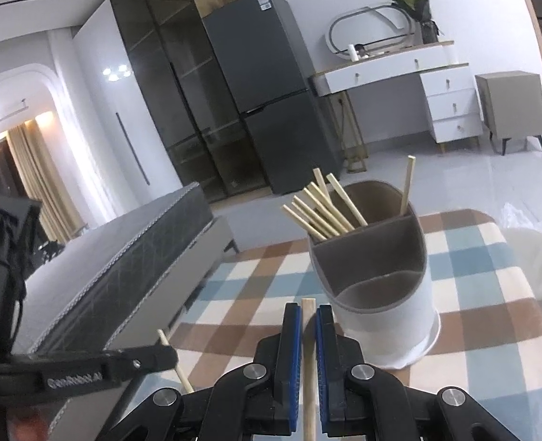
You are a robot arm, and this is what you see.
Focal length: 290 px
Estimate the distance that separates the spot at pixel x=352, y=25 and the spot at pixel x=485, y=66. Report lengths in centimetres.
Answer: About 102 cm.
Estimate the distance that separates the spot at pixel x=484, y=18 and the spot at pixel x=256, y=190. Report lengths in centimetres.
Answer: About 222 cm.
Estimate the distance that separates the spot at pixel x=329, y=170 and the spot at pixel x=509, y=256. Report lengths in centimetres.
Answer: About 162 cm.
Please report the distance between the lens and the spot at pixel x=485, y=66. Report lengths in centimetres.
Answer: About 148 cm.
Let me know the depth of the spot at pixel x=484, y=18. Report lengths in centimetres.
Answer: About 130 cm.
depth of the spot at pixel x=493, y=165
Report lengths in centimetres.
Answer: About 125 cm.
